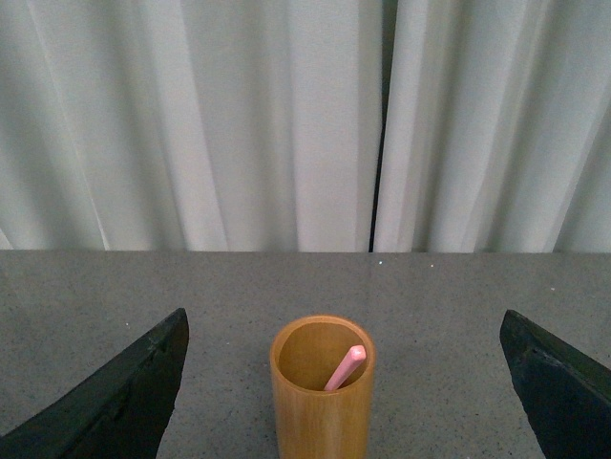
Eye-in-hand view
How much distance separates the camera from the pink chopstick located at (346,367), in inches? 8.2 inches.
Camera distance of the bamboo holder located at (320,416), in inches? 10.3 inches.
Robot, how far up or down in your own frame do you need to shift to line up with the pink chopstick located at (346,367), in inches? Down: 3.8 inches.
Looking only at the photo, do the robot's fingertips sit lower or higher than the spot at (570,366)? Higher.
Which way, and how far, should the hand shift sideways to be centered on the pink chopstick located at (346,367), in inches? Right: 0.5 inches.
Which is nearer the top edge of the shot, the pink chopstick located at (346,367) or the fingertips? The fingertips.
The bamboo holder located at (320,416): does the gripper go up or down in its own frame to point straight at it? Down.
